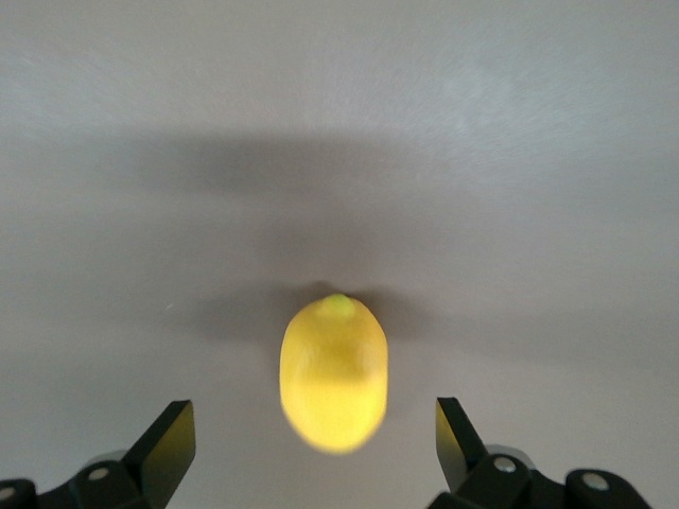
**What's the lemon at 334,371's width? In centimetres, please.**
5.5 centimetres

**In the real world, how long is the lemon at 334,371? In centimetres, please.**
8.5 centimetres

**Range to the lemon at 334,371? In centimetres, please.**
20.1 centimetres

